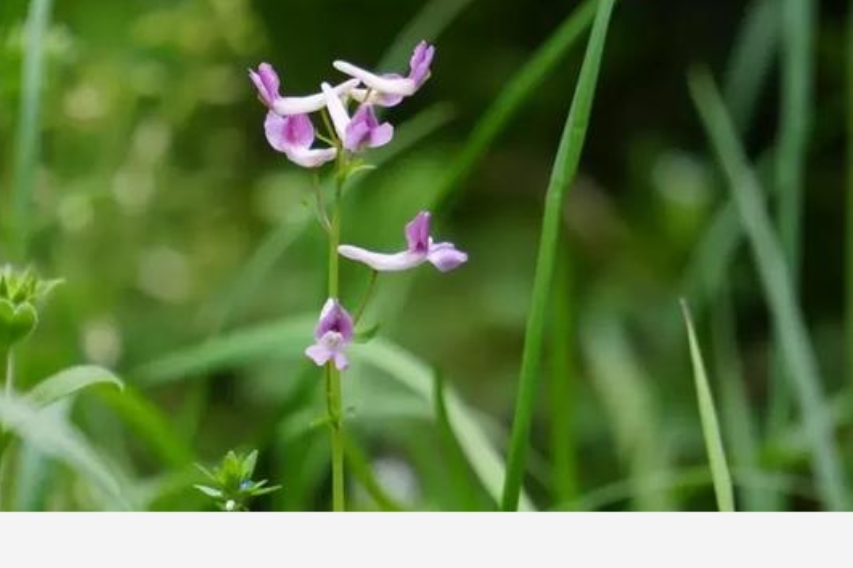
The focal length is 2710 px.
Length of the straight line joining the purple and white flower at column 412, row 251 and the green seed head at column 2, row 304?
about 8.0cm
Estimate how far from the lens the flower cluster at column 339, row 151 is.
about 45.5cm
Looking at this photo, what's the depth of the purple and white flower at column 412, row 251?
about 44.8cm
Could you estimate how far the green flower stem at column 331, row 368 is from the camera?
about 45.5cm
Could you estimate how far the leafy sprout at column 235, row 482 is from the camera?
about 46.3cm
If I'm looking through this camera, how far away is the green seed head at column 2, row 304?
about 48.2cm
So how far away from us is point column 294, row 130 in this picture?
about 45.9cm
